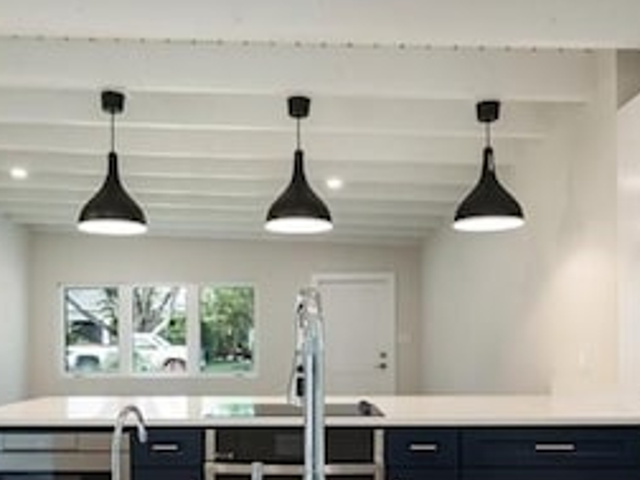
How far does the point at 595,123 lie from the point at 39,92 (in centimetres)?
311

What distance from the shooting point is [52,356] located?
28.1ft

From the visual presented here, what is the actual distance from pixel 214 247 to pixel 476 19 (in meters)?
5.85

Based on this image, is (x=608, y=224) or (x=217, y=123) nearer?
(x=608, y=224)

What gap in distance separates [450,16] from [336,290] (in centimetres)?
573

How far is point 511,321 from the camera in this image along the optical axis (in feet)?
17.7

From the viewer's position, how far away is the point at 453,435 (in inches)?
120

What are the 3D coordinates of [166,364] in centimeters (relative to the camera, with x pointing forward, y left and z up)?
(868, 185, -151)

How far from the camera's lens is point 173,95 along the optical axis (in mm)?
4564

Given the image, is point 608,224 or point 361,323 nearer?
point 608,224

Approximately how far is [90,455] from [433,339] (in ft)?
18.4

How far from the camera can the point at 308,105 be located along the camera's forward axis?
4.41 metres

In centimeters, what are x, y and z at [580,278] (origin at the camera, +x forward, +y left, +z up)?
(414, -142, -23)

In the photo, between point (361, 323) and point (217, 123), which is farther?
point (361, 323)

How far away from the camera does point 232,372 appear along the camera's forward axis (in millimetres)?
8681

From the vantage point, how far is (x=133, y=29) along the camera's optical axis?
10.6 feet

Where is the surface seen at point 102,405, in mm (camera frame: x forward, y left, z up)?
(3554, 1079, -824)

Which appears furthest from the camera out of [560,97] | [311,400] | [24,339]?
[24,339]

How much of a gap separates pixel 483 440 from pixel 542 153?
244cm

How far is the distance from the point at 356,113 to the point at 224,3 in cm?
153

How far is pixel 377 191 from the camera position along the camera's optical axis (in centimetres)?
648

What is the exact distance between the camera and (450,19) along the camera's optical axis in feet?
11.0

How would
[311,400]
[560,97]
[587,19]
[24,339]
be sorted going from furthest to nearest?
[24,339]
[560,97]
[587,19]
[311,400]
